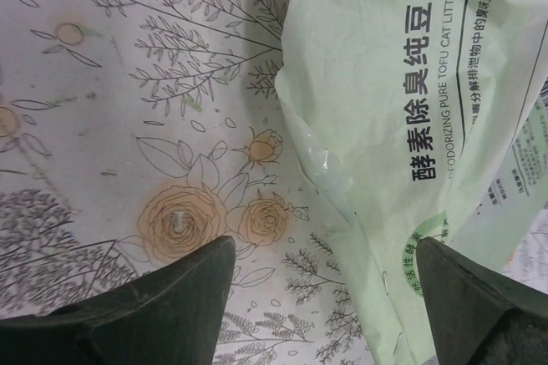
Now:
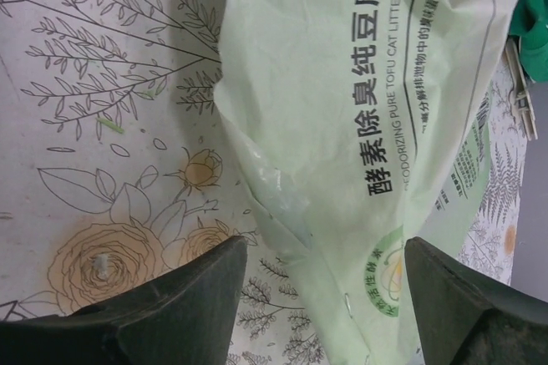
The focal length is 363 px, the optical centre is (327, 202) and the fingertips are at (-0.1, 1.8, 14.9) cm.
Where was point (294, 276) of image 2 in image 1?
[336, 251]
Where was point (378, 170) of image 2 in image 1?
[424, 157]
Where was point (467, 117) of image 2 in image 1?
[522, 110]
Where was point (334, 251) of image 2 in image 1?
[375, 231]
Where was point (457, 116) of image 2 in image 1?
[511, 108]
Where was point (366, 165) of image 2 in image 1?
[412, 152]
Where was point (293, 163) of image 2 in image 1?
[342, 145]
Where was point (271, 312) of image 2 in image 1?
[317, 283]
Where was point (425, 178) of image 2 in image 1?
[474, 169]
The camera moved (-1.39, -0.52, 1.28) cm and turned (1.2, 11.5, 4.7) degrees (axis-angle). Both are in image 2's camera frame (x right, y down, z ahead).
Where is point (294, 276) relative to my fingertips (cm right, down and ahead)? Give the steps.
Match in image 1: (336, 251)
Lens distortion: small
With the camera's turn undone = (336, 251) rotated by (-1.2, -11.5, -4.7) degrees = (267, 262)
Shift in x = 267 − 294 = -27 px
Pixels from centre = 267 − 327 = -60 px
Depth = (focal length × move right − pixels from centre × move ahead) ÷ shift = (363 × (-1.39) − (-60) × 1.28) ÷ (-27) = (-504.57 − (-76.8)) ÷ (-27) = -427.77 ÷ (-27) = 15.8 cm
Right of the camera = (x − centre x) × depth ÷ focal length = (294 − 327) × 15.8 ÷ 363 = -1.4 cm
Down from the camera = (y − centre y) × depth ÷ focal length = (276 − 202) × 15.8 ÷ 363 = 3.2 cm
From the fingertips = (right, down, depth) − fingertips = (-1.4, 3.2, 15.8) − (-0.1, 1.8, 14.9) = (-1.3, 1.4, 0.9) cm
Between the fingers? maybe
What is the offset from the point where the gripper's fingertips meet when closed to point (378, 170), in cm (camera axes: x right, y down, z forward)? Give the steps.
Match in image 1: (424, 157)
Lens distortion: small
With the camera's turn undone = (424, 157) rotated by (-1.2, -11.5, -4.7) degrees = (345, 161)
Shift in x = 345 − 378 = -33 px
Pixels from centre = 345 − 327 = 18 px
Depth = (focal length × move right − pixels from centre × move ahead) ÷ shift = (363 × (-1.39) − 18 × 1.28) ÷ (-33) = (-504.57 − 23.04) ÷ (-33) = -527.61 ÷ (-33) = 16.0 cm
Right of the camera = (x − centre x) × depth ÷ focal length = (378 − 327) × 16.0 ÷ 363 = 2.2 cm
Down from the camera = (y − centre y) × depth ÷ focal length = (170 − 202) × 16.0 ÷ 363 = -1.4 cm
From the fingertips = (right, down, depth) − fingertips = (2.2, -1.4, 16.0) − (-0.1, 1.8, 14.9) = (2.3, -3.2, 1.1) cm
Between the fingers? no
